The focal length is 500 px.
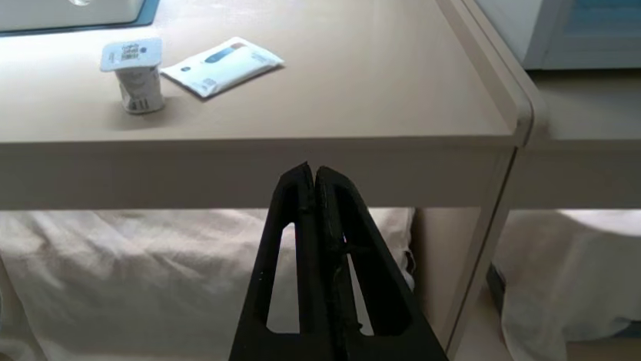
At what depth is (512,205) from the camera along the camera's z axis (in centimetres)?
57.3

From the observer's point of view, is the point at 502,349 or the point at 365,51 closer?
the point at 365,51

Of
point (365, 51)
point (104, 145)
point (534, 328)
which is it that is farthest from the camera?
point (534, 328)

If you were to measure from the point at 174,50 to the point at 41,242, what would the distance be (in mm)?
413

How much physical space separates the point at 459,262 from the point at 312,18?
1.283 feet

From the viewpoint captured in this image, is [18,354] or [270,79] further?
[18,354]

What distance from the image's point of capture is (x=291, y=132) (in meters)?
0.503

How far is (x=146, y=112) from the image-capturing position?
528 mm

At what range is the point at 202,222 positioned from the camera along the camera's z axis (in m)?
0.818

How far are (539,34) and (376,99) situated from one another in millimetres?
179

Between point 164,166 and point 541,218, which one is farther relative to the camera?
point 541,218

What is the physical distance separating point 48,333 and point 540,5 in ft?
2.822

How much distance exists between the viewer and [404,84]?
58.2 centimetres

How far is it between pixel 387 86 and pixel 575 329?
558 millimetres

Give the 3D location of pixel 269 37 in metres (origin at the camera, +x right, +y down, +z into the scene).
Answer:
(-0.070, -0.190, 0.679)

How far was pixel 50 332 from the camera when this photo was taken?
2.661 ft

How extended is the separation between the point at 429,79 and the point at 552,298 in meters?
0.451

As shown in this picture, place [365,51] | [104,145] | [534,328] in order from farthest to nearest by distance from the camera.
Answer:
1. [534,328]
2. [365,51]
3. [104,145]

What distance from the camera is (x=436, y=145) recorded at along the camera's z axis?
509mm

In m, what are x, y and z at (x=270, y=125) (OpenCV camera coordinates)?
(-0.052, -0.056, 0.513)

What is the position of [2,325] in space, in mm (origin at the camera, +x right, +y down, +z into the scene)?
(-546, 249, 801)

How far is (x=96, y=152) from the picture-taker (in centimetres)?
49.5

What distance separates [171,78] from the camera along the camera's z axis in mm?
585
